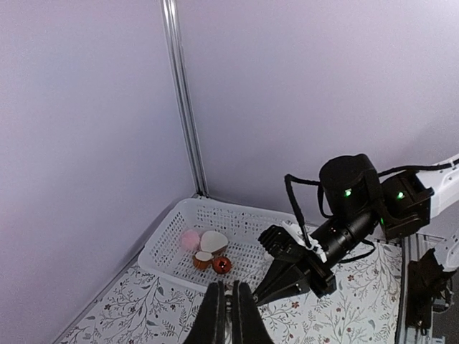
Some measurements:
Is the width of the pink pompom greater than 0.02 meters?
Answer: yes
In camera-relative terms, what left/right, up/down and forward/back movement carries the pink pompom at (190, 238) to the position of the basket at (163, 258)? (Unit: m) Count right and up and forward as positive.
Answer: -0.066, -0.042, -0.057
